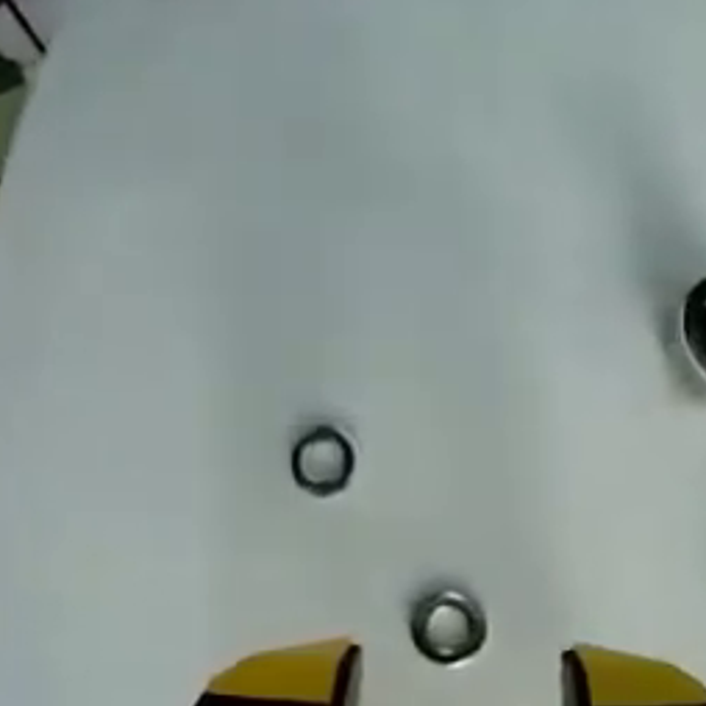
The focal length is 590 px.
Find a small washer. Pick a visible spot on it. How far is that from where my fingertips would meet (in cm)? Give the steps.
Where the fingertips would meet: at (454, 663), depth ≈ 12.5 cm
Small washer: at (323, 460), depth ≈ 15.5 cm
Ahead = object depth − fingertip depth = 15.5 − 12.5 = 3.0 cm
Right of the fingertips ≈ -3.4 cm
Down from the fingertips ≈ -4.4 cm
Straight-line distance = √(ahead² + right² + down²) = √(3.0² + (-3.4)² + (-4.4)²) = 6.3 cm
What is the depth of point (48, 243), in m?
0.186
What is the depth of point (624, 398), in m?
0.156
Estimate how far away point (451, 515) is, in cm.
14.9
